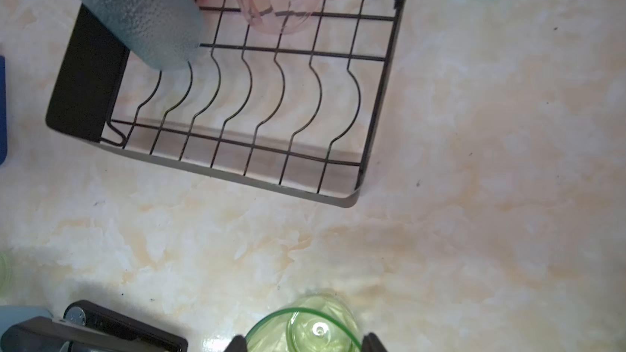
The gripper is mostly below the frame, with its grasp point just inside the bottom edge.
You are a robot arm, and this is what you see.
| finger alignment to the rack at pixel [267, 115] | Left by 31 millimeters / up by 52 millimeters |
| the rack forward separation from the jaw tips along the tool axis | 206 millimeters |
